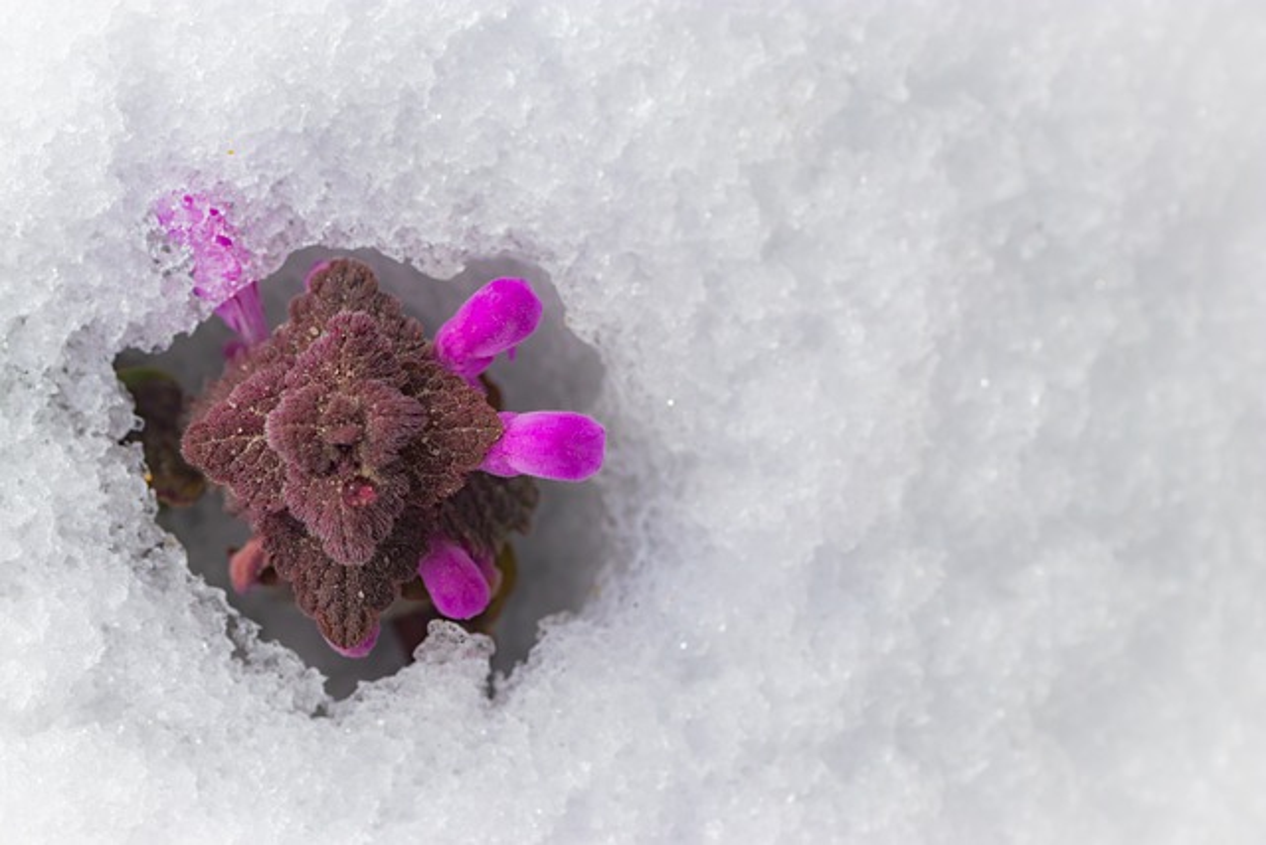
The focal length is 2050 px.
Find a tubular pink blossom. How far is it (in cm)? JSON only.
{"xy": [216, 262], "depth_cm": 17.3}
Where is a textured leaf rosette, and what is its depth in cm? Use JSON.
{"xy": [353, 454], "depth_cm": 16.0}
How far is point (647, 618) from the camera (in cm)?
18.9
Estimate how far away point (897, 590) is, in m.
0.19
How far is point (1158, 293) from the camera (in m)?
0.20
